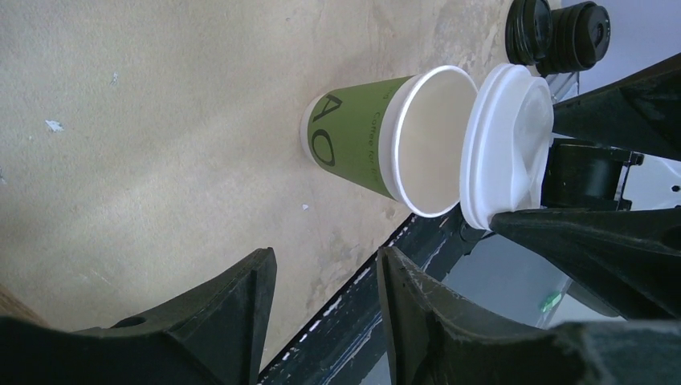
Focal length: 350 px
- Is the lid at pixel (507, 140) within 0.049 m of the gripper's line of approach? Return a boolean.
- False
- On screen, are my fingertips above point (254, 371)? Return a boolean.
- True.
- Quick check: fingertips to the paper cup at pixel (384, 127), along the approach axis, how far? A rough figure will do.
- 7 cm.
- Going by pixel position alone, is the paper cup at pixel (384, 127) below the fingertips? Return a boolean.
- False.
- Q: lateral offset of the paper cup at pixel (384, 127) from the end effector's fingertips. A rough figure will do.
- Right 3 cm.
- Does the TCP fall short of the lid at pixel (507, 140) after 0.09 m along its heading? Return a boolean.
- False
